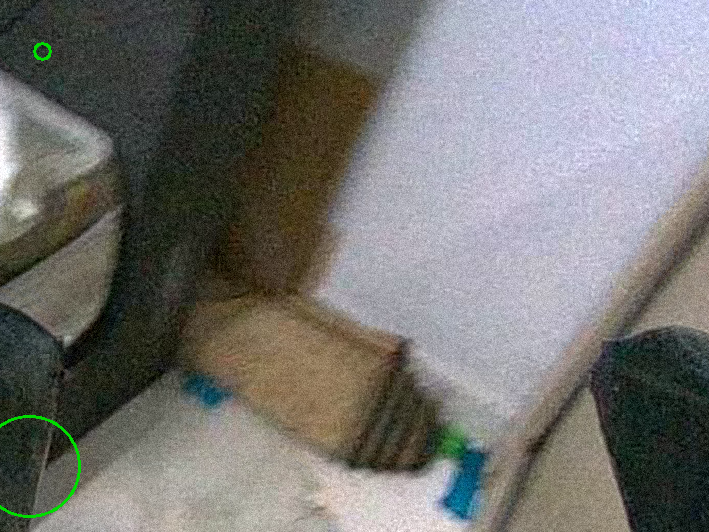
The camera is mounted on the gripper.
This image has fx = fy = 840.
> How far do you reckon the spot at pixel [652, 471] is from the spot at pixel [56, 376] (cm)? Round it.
7 cm
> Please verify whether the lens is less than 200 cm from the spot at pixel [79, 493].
yep
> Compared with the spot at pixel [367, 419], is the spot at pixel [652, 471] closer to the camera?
yep
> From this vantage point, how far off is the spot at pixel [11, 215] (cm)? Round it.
60 cm
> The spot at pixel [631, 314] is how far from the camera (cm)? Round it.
121 cm
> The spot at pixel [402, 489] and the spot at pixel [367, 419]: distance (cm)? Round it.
12 cm
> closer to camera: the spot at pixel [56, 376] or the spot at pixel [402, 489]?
the spot at pixel [56, 376]
